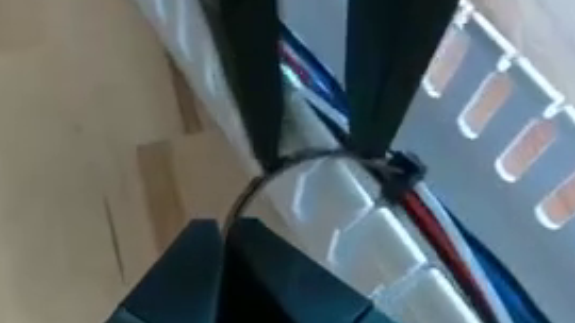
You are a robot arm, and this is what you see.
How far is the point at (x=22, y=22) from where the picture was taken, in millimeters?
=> 201 mm
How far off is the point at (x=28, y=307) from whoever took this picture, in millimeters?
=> 162 mm
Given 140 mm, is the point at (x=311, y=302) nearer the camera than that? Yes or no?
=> Yes
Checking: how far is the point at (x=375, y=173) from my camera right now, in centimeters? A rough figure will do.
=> 14 cm
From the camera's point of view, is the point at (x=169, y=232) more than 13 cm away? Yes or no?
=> Yes
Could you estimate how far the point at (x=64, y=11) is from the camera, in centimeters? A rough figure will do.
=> 20 cm
